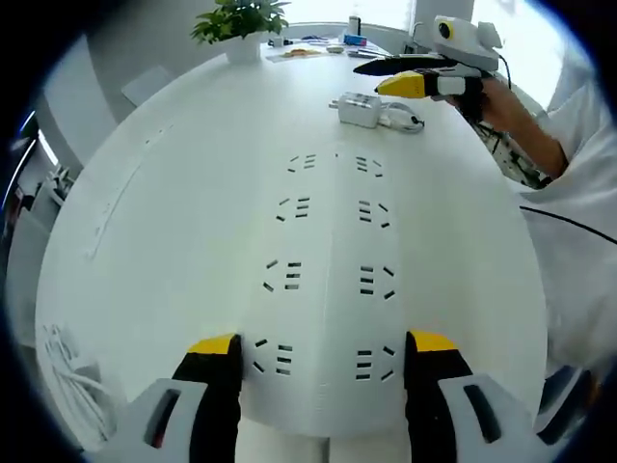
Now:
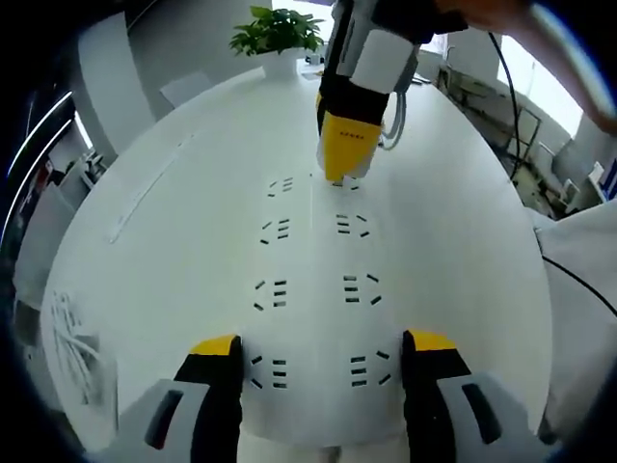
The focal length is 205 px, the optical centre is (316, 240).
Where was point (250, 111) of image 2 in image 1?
[218, 98]
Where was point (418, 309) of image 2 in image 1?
[425, 282]
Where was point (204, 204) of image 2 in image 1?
[186, 201]
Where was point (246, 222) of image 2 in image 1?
[236, 214]
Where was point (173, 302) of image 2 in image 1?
[171, 314]
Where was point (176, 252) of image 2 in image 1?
[164, 258]
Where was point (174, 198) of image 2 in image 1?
[150, 199]
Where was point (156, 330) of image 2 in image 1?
[160, 348]
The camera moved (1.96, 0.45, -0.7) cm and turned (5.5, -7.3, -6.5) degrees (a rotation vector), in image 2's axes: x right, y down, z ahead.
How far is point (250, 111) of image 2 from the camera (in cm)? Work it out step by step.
In image 1: (218, 98)
Lens distortion: too large to triangulate
Estimated depth ≈ 36.6 cm
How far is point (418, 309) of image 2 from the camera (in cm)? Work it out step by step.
In image 1: (425, 282)
Lens distortion: too large to triangulate
Estimated depth ≈ 12.3 cm
